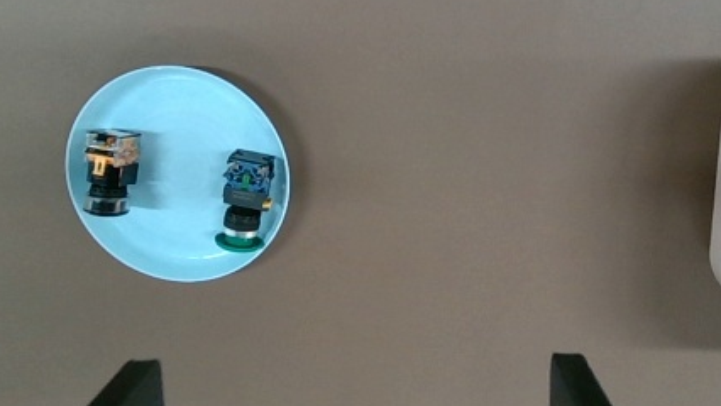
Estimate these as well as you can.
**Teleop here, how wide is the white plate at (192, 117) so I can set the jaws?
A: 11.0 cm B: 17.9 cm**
B

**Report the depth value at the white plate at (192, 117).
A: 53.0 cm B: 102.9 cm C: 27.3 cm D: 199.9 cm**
A

